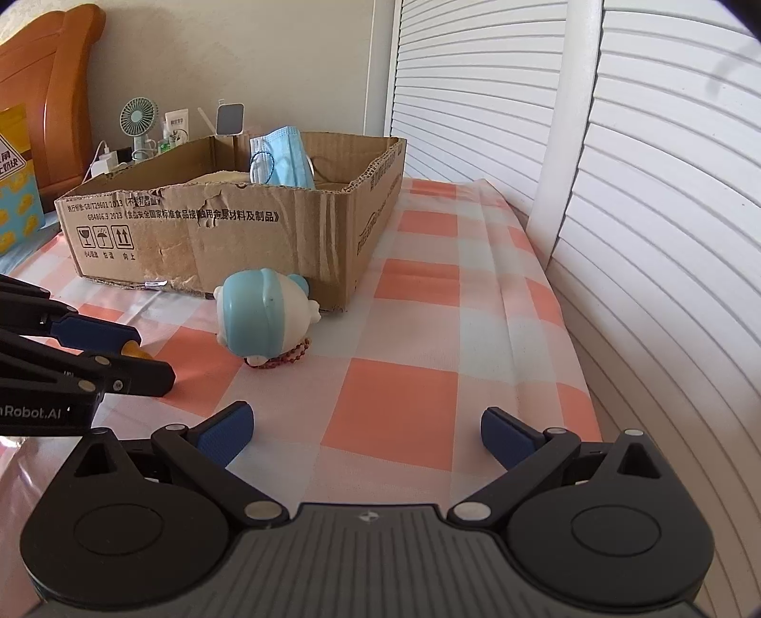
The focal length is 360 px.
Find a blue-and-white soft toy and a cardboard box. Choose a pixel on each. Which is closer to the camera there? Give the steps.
Blue-and-white soft toy: at (265, 312), depth ≈ 15.8 cm
Cardboard box: at (138, 226), depth ≈ 19.3 cm
Comparison: 15.8 < 19.3
Closer to the camera: blue-and-white soft toy
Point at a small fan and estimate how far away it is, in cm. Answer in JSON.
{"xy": [138, 117], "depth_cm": 61.1}
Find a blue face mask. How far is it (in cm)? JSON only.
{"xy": [278, 155], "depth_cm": 29.9}
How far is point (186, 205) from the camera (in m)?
0.178
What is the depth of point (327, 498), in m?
0.122
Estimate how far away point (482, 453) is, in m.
0.139
